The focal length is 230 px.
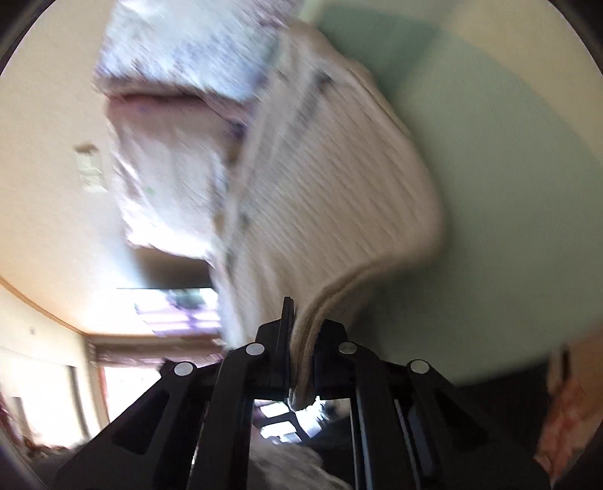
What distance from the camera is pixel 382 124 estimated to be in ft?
0.430

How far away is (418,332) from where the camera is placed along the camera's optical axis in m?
0.129

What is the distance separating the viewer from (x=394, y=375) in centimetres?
6.8

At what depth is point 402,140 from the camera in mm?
121

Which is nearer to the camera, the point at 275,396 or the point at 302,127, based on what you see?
the point at 275,396

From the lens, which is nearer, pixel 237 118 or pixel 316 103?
pixel 316 103

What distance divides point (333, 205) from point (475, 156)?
0.386 ft

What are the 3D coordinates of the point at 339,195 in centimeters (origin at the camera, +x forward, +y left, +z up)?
(17.7, -3.0, 4.1)

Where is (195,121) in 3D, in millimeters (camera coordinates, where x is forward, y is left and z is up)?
(378, 211, 252)

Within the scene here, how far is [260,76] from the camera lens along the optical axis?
0.299 m

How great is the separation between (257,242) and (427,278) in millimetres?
254

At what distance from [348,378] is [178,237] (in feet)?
2.032

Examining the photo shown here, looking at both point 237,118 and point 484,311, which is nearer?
point 484,311

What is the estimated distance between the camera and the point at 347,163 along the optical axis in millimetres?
165

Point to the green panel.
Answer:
(508, 189)

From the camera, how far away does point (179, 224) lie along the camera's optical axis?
53.7cm

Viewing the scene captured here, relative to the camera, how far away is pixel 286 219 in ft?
0.833

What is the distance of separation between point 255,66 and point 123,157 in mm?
335
